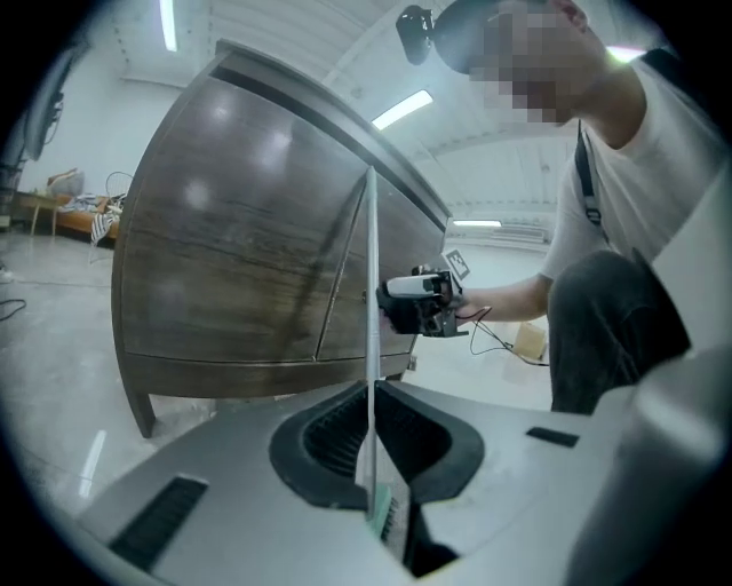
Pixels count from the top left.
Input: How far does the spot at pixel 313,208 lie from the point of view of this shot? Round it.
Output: The camera is 0.29 m from the spot at pixel 313,208.
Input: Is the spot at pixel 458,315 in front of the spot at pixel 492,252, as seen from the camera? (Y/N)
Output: Y.
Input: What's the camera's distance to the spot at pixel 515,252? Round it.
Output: The camera is 3.41 m from the spot at pixel 515,252.
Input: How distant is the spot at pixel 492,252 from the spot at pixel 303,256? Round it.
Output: About 5.05 m, straight-line.
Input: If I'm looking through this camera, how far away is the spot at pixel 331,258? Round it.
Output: About 0.34 m from the camera.
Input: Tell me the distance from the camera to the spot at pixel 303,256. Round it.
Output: Roughly 0.30 m from the viewpoint.
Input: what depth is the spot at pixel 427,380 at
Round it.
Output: Roughly 3.04 m.
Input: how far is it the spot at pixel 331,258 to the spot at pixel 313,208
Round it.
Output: Approximately 0.10 m.
